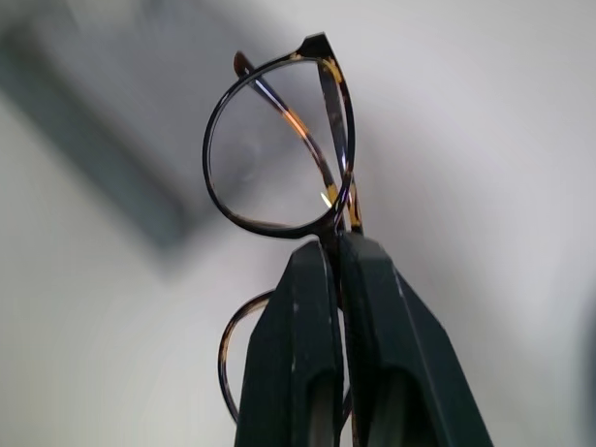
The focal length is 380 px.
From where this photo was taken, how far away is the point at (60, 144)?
about 19.6 cm

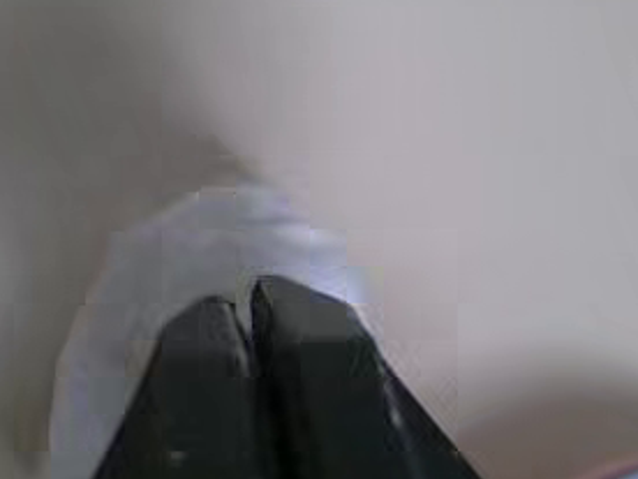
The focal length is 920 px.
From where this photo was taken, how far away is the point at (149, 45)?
about 14.1 cm

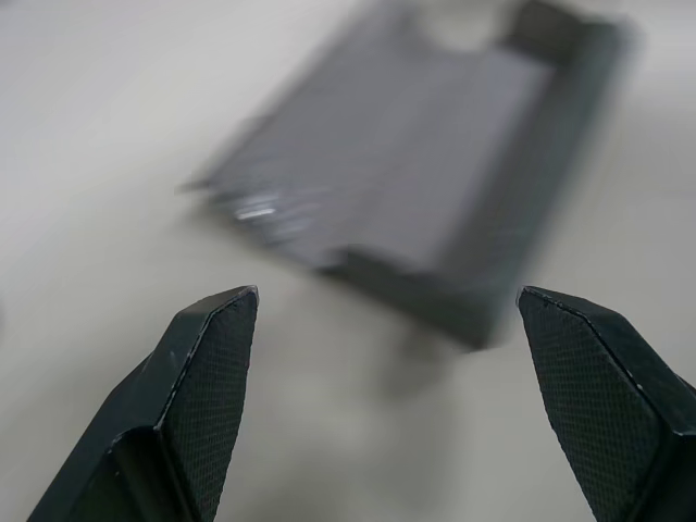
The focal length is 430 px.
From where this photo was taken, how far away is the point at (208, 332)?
about 7.2 cm

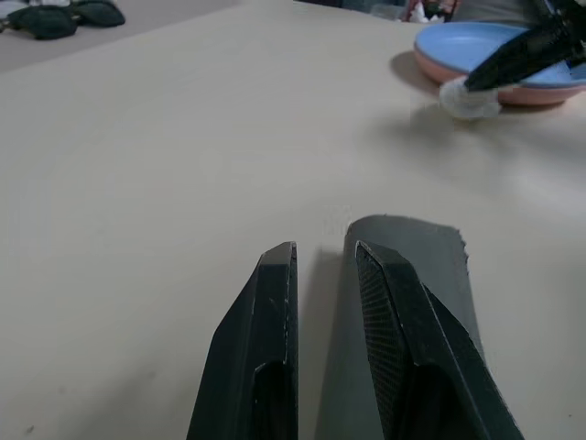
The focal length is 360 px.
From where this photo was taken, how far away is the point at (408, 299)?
about 7.0 cm

